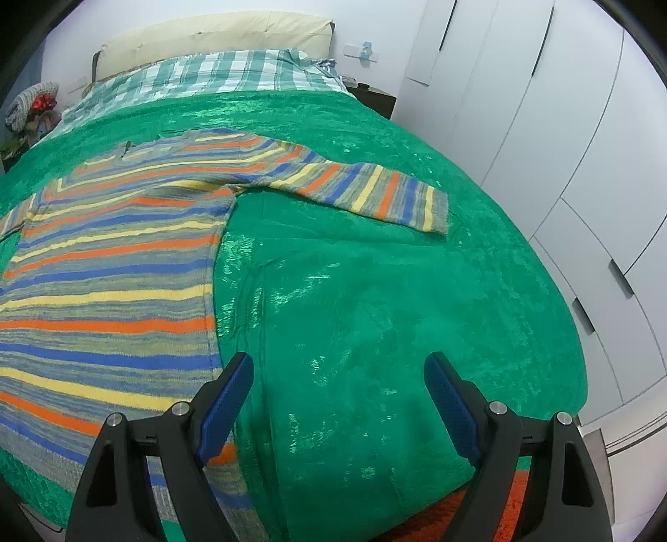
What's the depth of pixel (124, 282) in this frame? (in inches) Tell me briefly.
Pixel (124, 282) has a depth from the camera of 6.2 inches.
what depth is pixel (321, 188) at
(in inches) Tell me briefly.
Pixel (321, 188) has a depth from the camera of 11.3 inches.
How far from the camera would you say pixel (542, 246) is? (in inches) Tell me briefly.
Pixel (542, 246) lies at roughly 31.2 inches from the camera.
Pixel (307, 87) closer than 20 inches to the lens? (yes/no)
no
